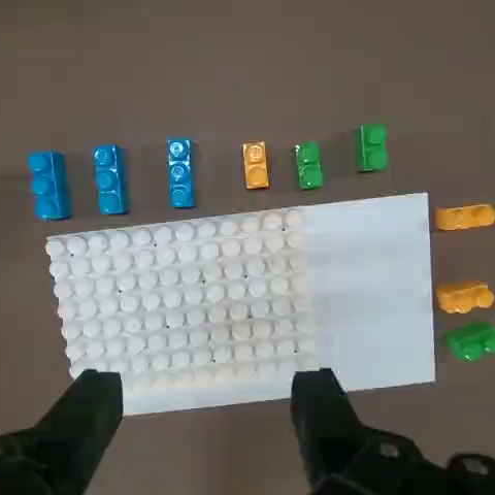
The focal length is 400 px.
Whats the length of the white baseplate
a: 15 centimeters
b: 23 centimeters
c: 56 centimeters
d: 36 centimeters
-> c
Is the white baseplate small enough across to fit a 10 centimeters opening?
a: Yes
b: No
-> b
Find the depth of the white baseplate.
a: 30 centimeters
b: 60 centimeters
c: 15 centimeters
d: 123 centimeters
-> b
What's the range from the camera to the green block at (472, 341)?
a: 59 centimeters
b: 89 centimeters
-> a
